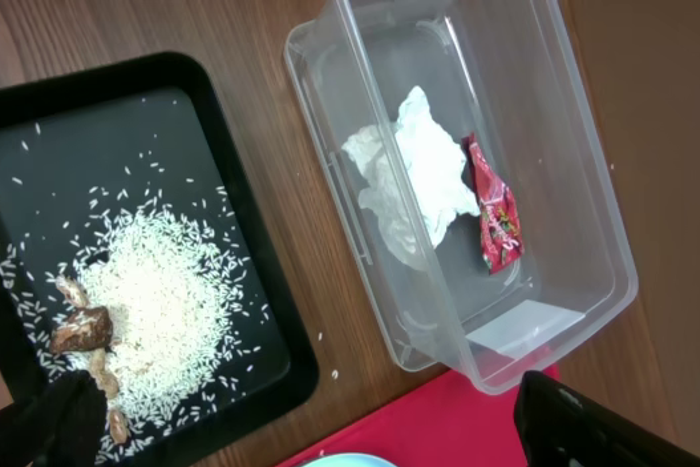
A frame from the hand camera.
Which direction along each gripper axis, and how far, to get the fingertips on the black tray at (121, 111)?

14.0 cm to the left / 1.8 cm up / 25.8 cm forward

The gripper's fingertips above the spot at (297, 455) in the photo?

yes

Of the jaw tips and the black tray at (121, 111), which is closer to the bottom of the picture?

the jaw tips

